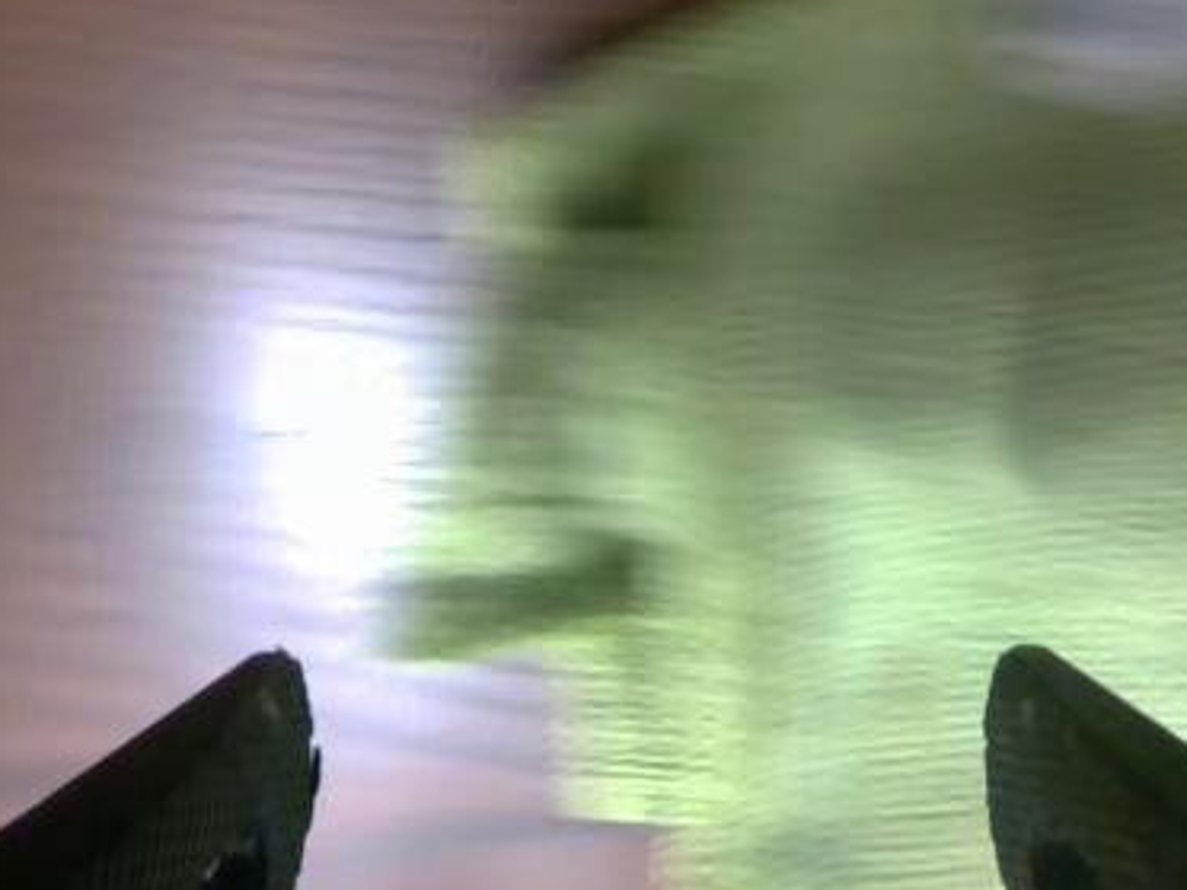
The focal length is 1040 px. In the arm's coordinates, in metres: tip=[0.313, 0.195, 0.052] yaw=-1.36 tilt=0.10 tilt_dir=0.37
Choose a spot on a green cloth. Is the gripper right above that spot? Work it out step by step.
Green cloth: pixel (1073, 259)
Spot straight below the gripper: (643, 443)
Error right in the picture ≈ 0.059 m
Error up in the picture ≈ 0.029 m
Picture right, in the arm's axes = (cos(yaw), sin(yaw)) = (cos(-1.36), sin(-1.36)) = (0.209, -0.978)
Picture up, in the arm's axes = (-sin(yaw), cos(yaw)) = (0.978, 0.209)
Move = error right × picture right + error up × picture up = 0.059 × (0.209, -0.978) + 0.029 × (0.978, 0.209) = (0.041, -0.052) m
Target = tip + move = (0.313, 0.195) + (0.041, -0.052) = (0.354, 0.143) m
Distance to move = √(0.041² + (-0.052)²) = 0.066 m
Lined up (within 0.02 m)? 0.066 ≥ 0.02, so no
